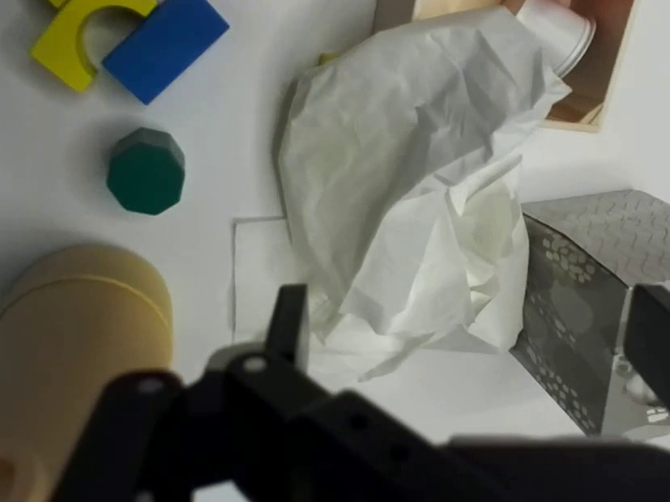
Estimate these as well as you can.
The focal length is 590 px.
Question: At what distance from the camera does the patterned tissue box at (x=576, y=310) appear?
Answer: about 35.8 cm

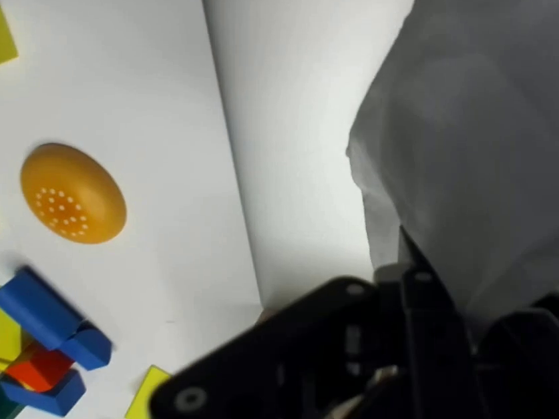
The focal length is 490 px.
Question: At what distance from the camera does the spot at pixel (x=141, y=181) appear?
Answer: about 30.7 cm

